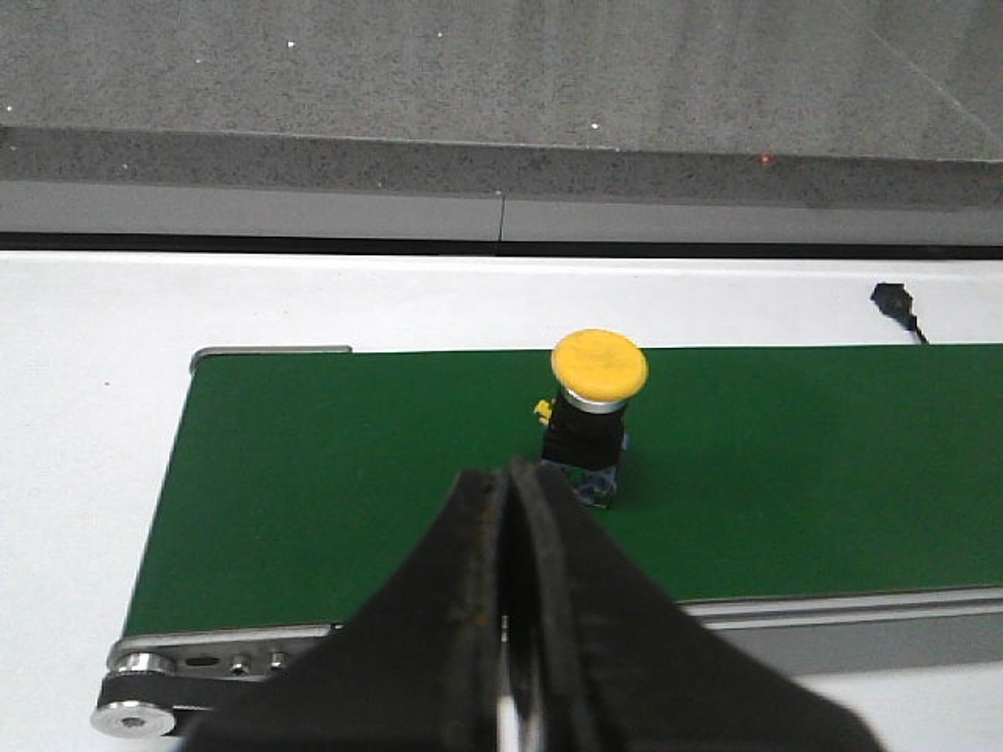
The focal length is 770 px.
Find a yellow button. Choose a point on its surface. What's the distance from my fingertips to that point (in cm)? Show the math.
Where the fingertips would meet: at (500, 563), depth ≈ 11.6 cm
Yellow button: at (597, 364), depth ≈ 30.6 cm
Ahead = object depth − fingertip depth = 30.6 − 11.6 = 19.0 cm
Right of the fingertips ≈ 3.8 cm
Down from the fingertips ≈ -2.5 cm
Distance = √(ahead² + right² + down²) = √(19.0² + 3.8² + (-2.5)²) = 19.5 cm
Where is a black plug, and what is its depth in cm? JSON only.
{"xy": [889, 296], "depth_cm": 58.2}
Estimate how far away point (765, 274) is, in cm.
60.3
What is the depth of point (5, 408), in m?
0.439
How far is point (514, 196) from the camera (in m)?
0.557
